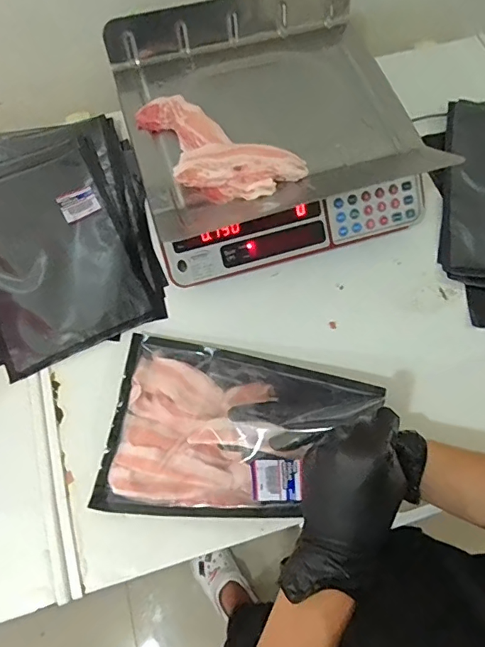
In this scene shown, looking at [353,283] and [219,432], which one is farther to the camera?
[353,283]

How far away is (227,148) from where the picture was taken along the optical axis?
548mm

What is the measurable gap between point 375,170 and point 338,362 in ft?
0.81

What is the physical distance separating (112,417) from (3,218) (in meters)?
0.33

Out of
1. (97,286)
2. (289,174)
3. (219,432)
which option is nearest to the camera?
(219,432)

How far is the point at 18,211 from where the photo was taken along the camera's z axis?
2.123 ft

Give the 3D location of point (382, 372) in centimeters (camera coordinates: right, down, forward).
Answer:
(17.5, 6.1, 58.8)

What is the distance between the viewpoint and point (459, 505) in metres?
0.46

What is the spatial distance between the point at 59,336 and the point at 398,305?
437 mm

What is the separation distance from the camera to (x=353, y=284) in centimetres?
61.2

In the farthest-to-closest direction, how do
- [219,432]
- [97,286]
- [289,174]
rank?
[97,286], [289,174], [219,432]

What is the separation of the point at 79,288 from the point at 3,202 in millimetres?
185

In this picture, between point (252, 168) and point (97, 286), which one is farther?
point (97, 286)

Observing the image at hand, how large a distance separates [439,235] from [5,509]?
62.5cm

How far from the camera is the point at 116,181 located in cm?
66.8

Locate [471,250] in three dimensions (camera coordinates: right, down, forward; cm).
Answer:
(30.7, -9.8, 62.5)

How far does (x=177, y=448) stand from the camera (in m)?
0.52

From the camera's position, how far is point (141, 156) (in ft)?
1.82

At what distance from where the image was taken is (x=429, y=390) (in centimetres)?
58.2

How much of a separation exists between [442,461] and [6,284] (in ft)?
1.82

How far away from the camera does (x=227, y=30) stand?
637mm

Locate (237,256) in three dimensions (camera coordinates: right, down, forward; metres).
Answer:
(-0.006, -0.085, 0.585)

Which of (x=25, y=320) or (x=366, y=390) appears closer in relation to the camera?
(x=366, y=390)
